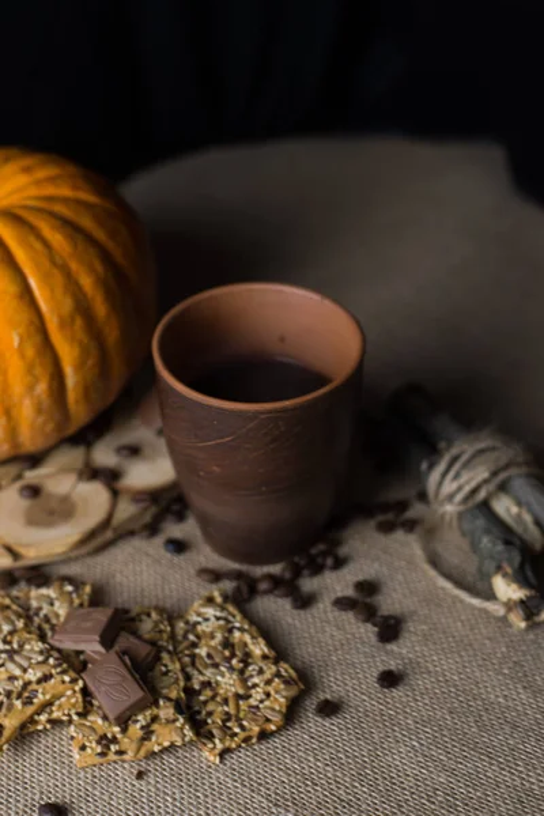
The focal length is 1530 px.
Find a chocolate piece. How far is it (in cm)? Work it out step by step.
Pixel: (89, 630)
Edges: (49, 641), (121, 619)
Apparent size = √((121 - 49)² + (641 - 619)²) = 75 px
Actual size ≈ 2.8 cm
Depth = focal length × actual size / apparent size = 1530 × 2.8 / 75 = 57.1 cm
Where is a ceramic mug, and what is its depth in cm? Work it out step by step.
Pixel: (259, 444)
Edges: (256, 283), (264, 561)
Apparent size = √((264 - 256)² + (561 - 283)²) = 278 px
Actual size ≈ 10.8 cm
Depth = focal length × actual size / apparent size = 1530 × 10.8 / 278 = 59.4 cm
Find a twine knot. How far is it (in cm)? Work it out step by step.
Pixel: (475, 471)
Edges: (429, 497), (521, 446)
Apparent size = √((521 - 429)² + (497 - 446)²) = 105 px
Actual size ≈ 4.2 cm
Depth = focal length × actual size / apparent size = 1530 × 4.2 / 105 = 61.2 cm
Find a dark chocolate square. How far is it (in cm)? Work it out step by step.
Pixel: (116, 688)
Edges: (97, 661), (135, 713)
Apparent size = √((135 - 97)² + (713 - 661)²) = 64 px
Actual size ≈ 2.3 cm
Depth = focal length × actual size / apparent size = 1530 × 2.3 / 64 = 55.0 cm
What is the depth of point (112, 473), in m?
0.644
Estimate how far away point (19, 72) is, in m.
0.863
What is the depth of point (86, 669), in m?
0.563
